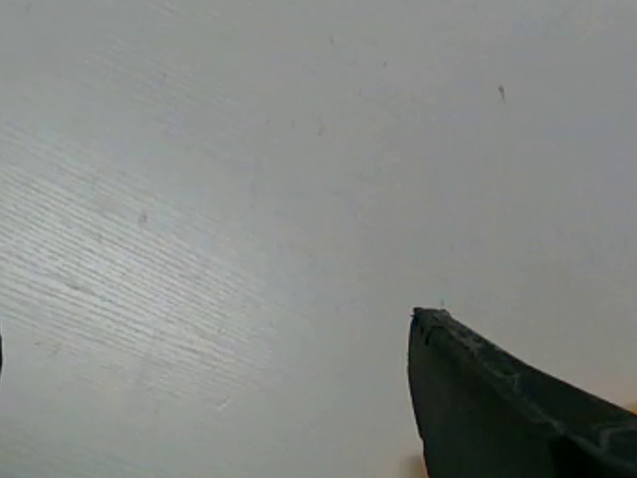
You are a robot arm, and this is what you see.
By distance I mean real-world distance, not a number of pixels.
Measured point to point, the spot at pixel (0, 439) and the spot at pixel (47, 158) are 141mm apart.
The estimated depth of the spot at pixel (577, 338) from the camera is 498mm.
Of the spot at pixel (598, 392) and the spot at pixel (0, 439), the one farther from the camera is the spot at pixel (598, 392).
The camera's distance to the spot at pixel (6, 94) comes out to 360mm.
